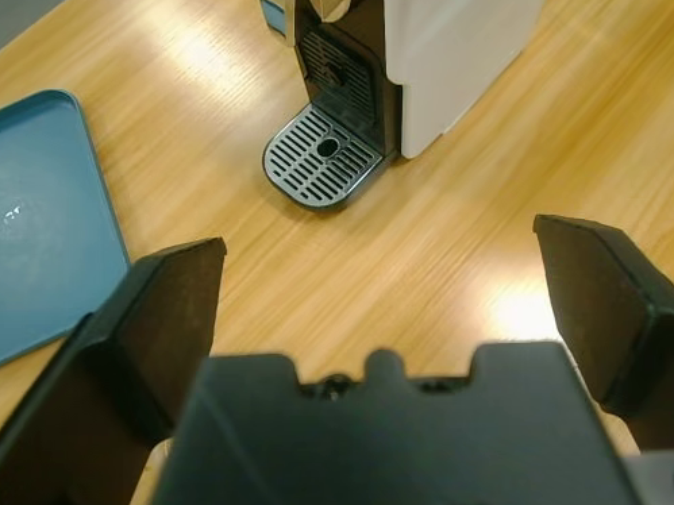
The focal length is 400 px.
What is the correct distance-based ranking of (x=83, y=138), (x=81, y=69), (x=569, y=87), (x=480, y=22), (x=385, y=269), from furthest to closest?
(x=81, y=69) → (x=83, y=138) → (x=569, y=87) → (x=385, y=269) → (x=480, y=22)

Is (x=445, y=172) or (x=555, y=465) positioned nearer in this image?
(x=555, y=465)

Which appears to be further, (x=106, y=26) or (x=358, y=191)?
(x=106, y=26)

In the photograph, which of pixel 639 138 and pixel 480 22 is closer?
pixel 480 22

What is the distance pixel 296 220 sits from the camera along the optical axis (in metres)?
0.34

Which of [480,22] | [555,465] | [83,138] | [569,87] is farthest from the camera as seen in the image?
[83,138]

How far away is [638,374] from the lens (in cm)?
7.4

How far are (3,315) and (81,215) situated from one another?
0.10m

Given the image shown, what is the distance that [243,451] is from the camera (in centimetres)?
4.8

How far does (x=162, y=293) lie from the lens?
0.311 ft

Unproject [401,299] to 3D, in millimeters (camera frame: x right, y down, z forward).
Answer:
(51, 37, 310)

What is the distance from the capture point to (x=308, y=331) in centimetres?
31.1

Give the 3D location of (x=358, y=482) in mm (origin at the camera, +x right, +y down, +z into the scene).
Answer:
(2, 25, 43)

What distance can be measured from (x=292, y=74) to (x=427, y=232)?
205 mm

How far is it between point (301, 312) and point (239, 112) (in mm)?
201

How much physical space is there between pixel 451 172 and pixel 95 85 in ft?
1.16

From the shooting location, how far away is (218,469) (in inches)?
1.83

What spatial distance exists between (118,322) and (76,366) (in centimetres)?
1.0

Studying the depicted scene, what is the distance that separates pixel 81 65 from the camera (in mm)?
431

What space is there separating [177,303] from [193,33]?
1.368ft

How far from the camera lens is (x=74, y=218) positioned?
36.9 centimetres

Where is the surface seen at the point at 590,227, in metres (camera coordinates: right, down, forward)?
(0.061, -0.006, 0.091)

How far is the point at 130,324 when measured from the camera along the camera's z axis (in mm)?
82
